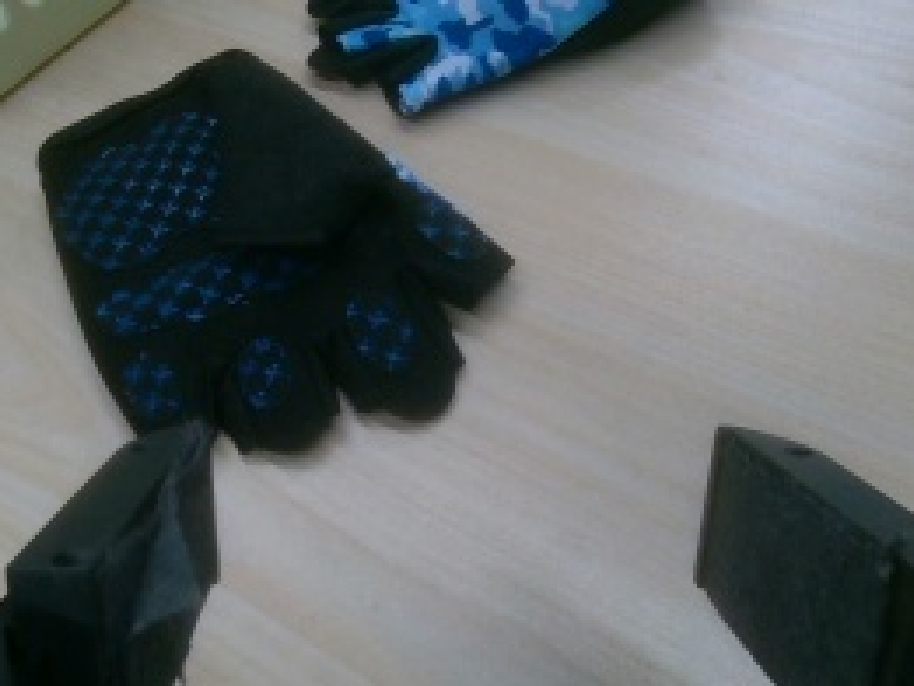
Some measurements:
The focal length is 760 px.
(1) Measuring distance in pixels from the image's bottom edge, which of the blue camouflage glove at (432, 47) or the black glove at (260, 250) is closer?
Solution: the black glove
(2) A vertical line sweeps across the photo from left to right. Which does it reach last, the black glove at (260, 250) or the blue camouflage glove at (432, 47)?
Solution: the blue camouflage glove
